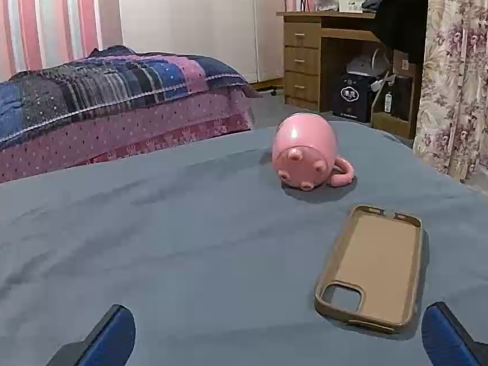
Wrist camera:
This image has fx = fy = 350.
Query: Not the pixel distance, the real one: how far is the pink pig mug seen at 306,159 from the tan phone case seen at 376,256 (centimeters)?
Result: The actual distance between the pink pig mug seen at 306,159 and the tan phone case seen at 376,256 is close to 13.9 cm.
Query: Please work out how wide the pink pig mug seen at 306,159 is. (Unit: centimeters)
Result: The span of the pink pig mug seen at 306,159 from edge to edge is 8.0 cm.
Query: I'd like the distance from the camera to the pink pig mug seen at 306,159. (Unit: centimeters)
Result: The distance between the lens and the pink pig mug seen at 306,159 is 38.3 cm.
Query: depth from camera for the tan phone case seen at 376,256
(Unit: centimeters)
Result: The camera sees the tan phone case seen at 376,256 at a depth of 30.0 cm.
